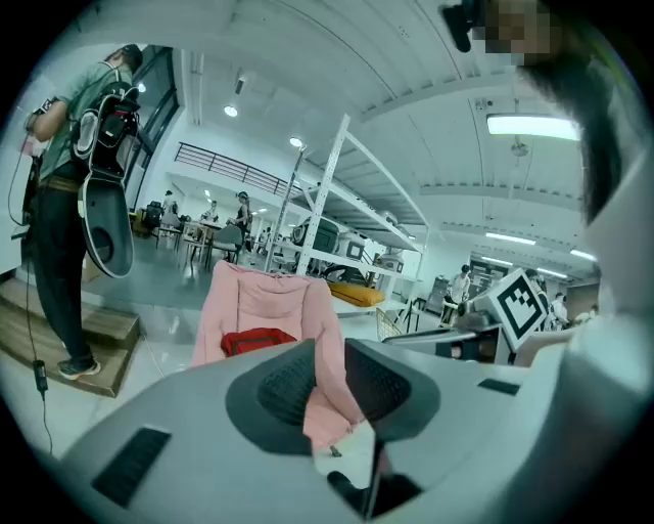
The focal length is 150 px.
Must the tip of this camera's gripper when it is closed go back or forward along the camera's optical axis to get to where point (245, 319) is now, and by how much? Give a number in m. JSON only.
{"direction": "forward", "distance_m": 0.544}

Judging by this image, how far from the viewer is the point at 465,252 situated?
3.81 metres

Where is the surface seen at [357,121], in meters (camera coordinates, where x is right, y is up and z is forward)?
(0.374, 1.798, 1.537)

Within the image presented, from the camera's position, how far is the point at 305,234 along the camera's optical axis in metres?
1.04

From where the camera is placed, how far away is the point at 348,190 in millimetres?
1703

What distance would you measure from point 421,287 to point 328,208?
4.54 m

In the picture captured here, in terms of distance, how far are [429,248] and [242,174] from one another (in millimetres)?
7048

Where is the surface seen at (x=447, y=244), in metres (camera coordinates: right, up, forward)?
(3.779, 0.586, 4.161)

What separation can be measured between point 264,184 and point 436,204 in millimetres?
5707

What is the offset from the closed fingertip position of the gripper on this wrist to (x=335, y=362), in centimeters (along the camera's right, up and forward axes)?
(2.7, -38.6, 49.6)

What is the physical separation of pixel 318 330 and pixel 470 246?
539.9cm

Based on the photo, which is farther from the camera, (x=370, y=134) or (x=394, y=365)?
(x=370, y=134)

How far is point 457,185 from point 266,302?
3.35m

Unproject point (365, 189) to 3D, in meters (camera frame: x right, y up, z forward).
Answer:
(0.423, 0.820, 1.617)

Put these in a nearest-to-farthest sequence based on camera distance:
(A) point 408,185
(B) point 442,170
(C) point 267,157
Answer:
(B) point 442,170, (A) point 408,185, (C) point 267,157

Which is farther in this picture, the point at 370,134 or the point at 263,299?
the point at 370,134

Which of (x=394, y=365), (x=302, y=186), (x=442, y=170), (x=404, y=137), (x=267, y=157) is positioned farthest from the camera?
(x=267, y=157)

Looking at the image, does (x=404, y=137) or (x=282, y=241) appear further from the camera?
(x=404, y=137)

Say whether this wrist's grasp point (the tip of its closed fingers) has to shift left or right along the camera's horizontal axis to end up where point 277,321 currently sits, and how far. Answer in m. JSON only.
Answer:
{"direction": "left", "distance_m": 0.267}

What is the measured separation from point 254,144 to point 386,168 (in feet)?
17.37

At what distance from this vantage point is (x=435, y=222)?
391.7cm

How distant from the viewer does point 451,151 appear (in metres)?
1.49

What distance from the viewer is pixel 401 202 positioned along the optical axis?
1605 mm

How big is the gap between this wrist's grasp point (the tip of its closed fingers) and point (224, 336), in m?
0.60

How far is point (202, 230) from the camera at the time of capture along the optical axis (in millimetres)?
2039

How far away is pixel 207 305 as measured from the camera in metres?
0.50

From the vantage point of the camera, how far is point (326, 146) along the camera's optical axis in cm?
102.4
